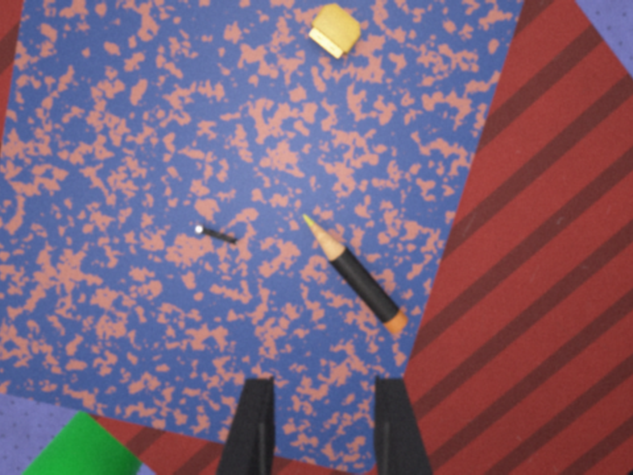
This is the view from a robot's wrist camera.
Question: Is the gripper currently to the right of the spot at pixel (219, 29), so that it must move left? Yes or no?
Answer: yes

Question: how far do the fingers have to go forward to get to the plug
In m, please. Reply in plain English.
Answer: Close to 0.283 m.

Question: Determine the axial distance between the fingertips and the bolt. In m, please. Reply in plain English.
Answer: The bolt is 0.283 m ahead.

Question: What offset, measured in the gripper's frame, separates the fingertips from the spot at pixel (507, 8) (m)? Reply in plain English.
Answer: I'd say 0.137 m right, 0.149 m up and 0.296 m forward.

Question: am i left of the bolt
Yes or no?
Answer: no

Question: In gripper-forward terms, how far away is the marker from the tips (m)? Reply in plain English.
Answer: The marker is 0.271 m ahead.

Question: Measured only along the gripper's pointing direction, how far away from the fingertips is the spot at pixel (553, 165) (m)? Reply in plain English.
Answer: Approximately 0.295 m.

